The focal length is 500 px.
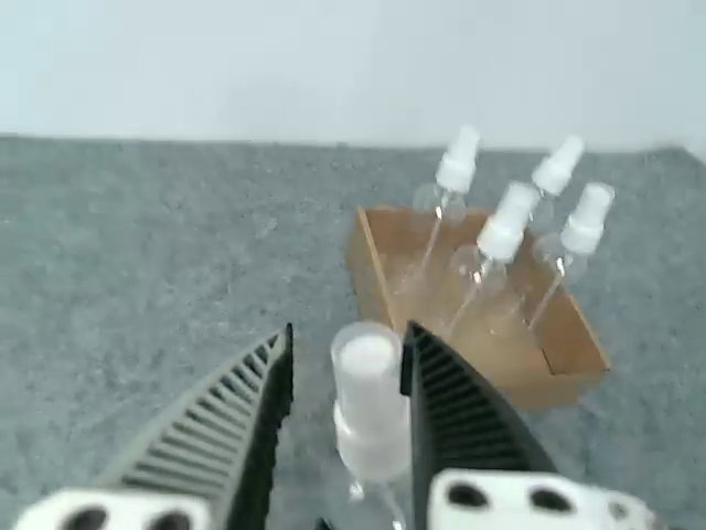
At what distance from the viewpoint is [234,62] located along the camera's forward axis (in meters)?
0.398

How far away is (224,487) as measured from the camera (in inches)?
3.09

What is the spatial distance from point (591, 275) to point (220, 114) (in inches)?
13.33

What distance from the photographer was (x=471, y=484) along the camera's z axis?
0.243 ft

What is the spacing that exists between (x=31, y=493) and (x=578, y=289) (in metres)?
0.383

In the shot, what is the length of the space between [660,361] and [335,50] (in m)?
0.348

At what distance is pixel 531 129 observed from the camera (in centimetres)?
53.2

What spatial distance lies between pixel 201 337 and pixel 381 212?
0.499 feet

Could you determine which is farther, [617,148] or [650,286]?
[617,148]

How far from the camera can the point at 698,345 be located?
0.381m

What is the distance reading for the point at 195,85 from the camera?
1.317 ft

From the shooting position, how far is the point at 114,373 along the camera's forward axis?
0.291m

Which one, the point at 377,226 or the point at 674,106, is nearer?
the point at 377,226

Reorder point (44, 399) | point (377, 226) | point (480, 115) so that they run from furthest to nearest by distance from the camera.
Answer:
point (480, 115)
point (377, 226)
point (44, 399)

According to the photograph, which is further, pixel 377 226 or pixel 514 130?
pixel 514 130

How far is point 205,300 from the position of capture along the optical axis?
13.03 inches

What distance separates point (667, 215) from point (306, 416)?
39.7 cm

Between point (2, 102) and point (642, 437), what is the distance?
511 millimetres

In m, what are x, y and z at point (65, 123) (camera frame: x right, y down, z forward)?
(-0.227, -0.116, 0.395)

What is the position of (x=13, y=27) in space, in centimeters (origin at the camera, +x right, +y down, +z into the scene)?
(-23.0, -16.5, 33.6)

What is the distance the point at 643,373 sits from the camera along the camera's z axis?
0.357 metres

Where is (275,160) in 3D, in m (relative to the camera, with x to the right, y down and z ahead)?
(-0.067, -0.095, 0.430)

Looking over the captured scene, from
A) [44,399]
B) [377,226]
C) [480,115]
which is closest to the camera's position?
[44,399]
